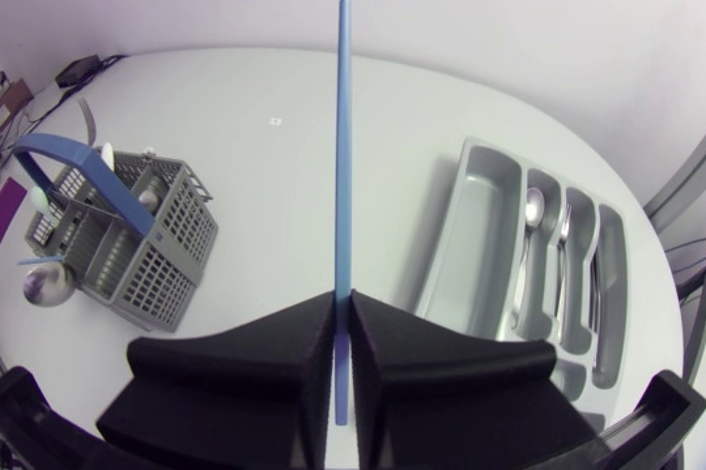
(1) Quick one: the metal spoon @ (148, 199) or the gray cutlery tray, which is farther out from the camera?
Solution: the gray cutlery tray
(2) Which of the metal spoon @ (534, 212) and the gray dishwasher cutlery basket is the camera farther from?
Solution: the metal spoon
